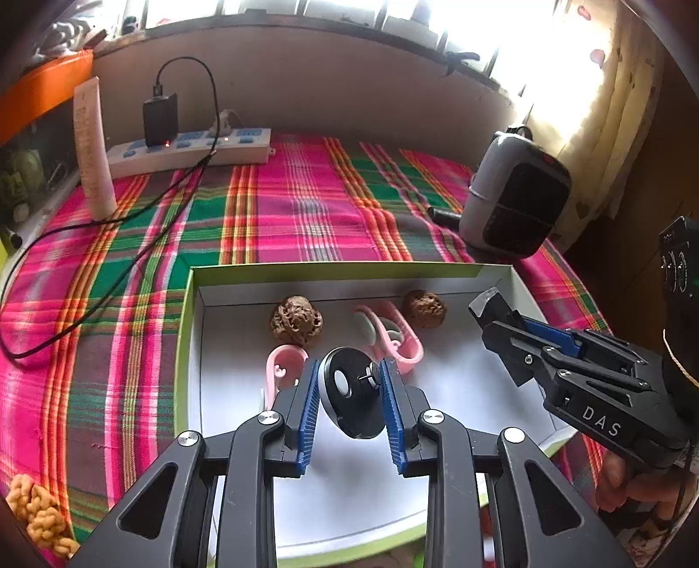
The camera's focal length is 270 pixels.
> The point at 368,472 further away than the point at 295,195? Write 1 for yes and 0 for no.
0
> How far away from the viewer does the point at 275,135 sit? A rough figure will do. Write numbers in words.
thirty-six centimetres
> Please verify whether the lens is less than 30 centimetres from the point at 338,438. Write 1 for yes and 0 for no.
1
